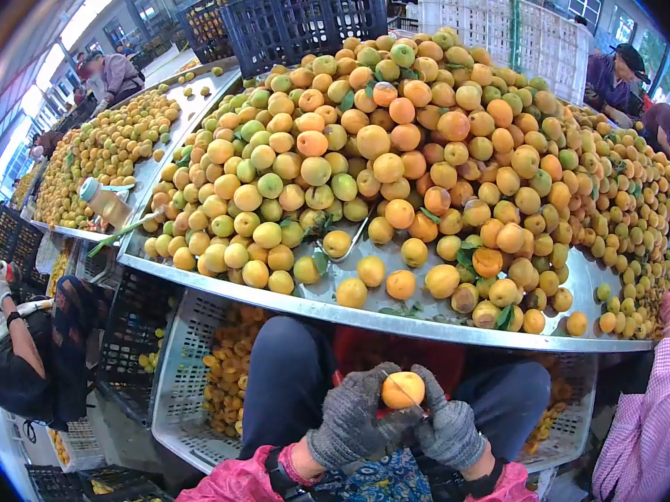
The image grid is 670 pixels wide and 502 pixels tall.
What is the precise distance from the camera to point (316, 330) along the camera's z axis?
0.401 m

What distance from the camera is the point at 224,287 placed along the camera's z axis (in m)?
0.412

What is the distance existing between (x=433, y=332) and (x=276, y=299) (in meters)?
0.244

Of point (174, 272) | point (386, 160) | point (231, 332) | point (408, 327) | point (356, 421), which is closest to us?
point (356, 421)

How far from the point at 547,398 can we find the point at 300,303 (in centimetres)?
43.0

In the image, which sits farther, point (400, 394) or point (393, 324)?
point (393, 324)

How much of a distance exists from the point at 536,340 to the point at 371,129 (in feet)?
1.468

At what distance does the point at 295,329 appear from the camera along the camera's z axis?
362 millimetres

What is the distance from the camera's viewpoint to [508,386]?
0.949 feet

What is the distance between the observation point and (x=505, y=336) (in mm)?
320

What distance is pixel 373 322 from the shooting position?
35.4 cm

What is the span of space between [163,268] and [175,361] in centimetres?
32.0

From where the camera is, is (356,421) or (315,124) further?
(315,124)

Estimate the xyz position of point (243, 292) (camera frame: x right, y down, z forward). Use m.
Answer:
(-0.152, 0.067, 0.407)

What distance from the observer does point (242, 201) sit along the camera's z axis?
0.433 meters

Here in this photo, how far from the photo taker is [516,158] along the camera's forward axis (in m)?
0.340

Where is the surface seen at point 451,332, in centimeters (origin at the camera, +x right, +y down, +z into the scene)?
(17.1, 11.8, 33.8)

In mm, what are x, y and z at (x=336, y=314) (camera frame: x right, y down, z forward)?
(2, 92, 367)

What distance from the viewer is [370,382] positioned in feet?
0.810

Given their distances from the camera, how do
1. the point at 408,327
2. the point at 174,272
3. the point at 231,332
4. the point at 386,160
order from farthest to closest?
the point at 231,332 → the point at 174,272 → the point at 386,160 → the point at 408,327

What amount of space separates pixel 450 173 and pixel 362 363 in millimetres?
626

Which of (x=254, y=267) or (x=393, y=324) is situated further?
(x=254, y=267)

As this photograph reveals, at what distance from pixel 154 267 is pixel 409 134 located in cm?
55.9
